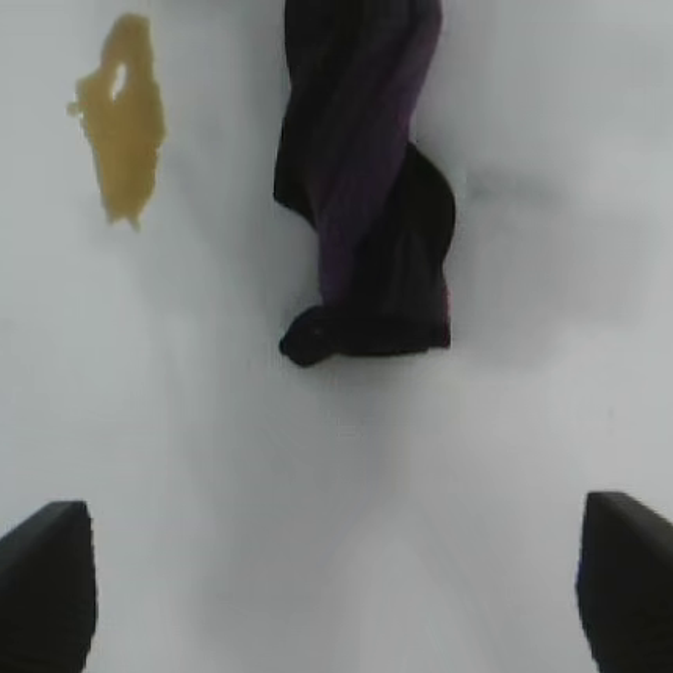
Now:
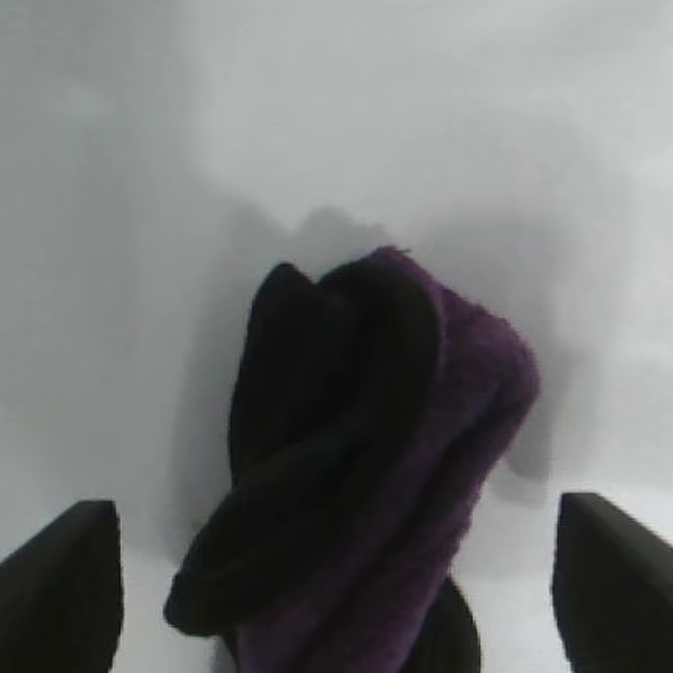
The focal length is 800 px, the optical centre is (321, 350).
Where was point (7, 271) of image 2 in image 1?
[187, 48]
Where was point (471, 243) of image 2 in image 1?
out of view
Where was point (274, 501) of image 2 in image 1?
[307, 94]
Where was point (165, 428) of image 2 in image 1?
[277, 117]
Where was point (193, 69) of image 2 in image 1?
out of view
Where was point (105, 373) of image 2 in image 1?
[243, 93]
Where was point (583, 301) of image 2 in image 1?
out of view
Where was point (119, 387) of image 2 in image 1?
[251, 99]
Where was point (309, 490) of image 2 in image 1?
[321, 80]
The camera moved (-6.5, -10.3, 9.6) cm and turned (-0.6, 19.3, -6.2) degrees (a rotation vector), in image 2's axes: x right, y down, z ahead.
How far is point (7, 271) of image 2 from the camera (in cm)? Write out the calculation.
Match in image 1: (187, 48)
Lens distortion: small
With the camera's turn undone = (187, 48) rotated by (0.6, -19.3, 6.2) degrees = (-79, -28)
Shift in y = -28 - 271 = -299 px
Pixels from centre = -28 - 350 = -378 px
Depth = (focal length * move down - pixels from centre * move ahead) / shift = (800 * (-10.3) - (-378) * 9.6) / (-299) = (-8240 - (-3628.8)) / (-299) = -4611.2 / (-299) = 15.4 cm
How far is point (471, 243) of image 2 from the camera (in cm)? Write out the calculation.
Match in image 1: out of view, so can't triangulate
Depth by eye: about 14.3 cm
